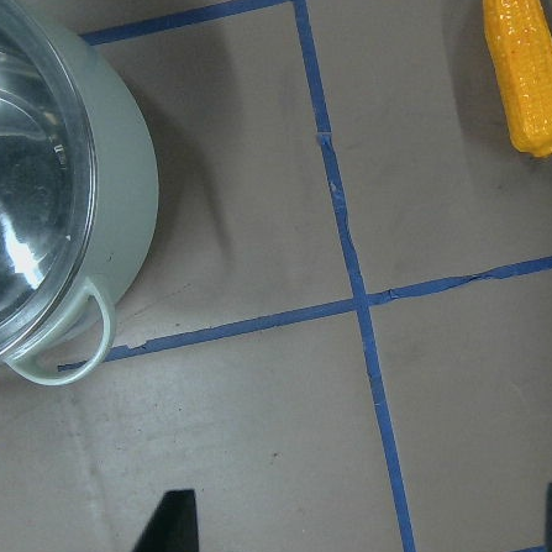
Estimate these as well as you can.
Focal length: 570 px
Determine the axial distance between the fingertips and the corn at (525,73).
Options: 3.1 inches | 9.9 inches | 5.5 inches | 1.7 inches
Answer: 9.9 inches
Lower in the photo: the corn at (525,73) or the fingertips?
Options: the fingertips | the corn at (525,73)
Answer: the fingertips
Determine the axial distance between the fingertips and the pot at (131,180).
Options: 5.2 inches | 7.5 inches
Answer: 7.5 inches
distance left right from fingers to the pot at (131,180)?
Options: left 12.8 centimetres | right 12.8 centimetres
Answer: left 12.8 centimetres
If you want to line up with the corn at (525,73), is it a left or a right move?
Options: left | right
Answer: right
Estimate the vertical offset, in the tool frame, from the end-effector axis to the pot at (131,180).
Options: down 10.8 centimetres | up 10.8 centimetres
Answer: up 10.8 centimetres
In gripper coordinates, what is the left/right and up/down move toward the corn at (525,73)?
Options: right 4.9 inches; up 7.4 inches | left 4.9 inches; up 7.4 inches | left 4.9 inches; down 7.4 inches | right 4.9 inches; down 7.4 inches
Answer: right 4.9 inches; up 7.4 inches
